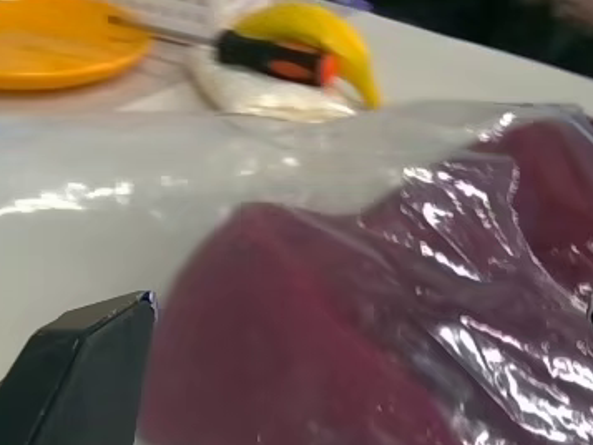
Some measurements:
From where the picture was taken, the point at (x=311, y=128) is about 42.5 centimetres away.
The actual distance between the point at (x=151, y=30) and the bagged cap @ (x=371, y=384) is close to 43.5 centimetres.
From the point at (x=176, y=80) to the point at (x=311, y=128) it is 11.1 centimetres.
Measured from the camera, the farther of the point at (x=140, y=17) and the bagged cap @ (x=371, y=384) is the point at (x=140, y=17).
Relative to the point at (x=497, y=231), the point at (x=151, y=30) is further back by 34.4 centimetres.
The range from the camera to the point at (x=176, y=80) is 47.2 centimetres.
